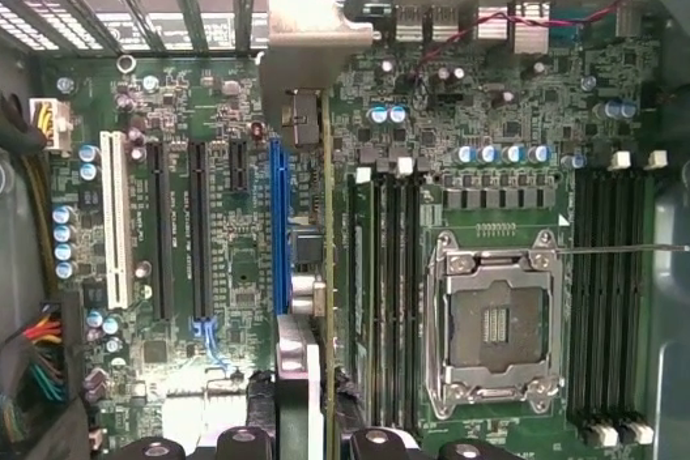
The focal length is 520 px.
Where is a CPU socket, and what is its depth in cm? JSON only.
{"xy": [493, 301], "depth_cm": 27.6}
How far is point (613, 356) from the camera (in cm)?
28.3
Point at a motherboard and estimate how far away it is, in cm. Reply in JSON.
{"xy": [481, 220], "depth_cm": 27.3}
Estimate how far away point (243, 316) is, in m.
0.270
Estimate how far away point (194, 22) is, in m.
0.210
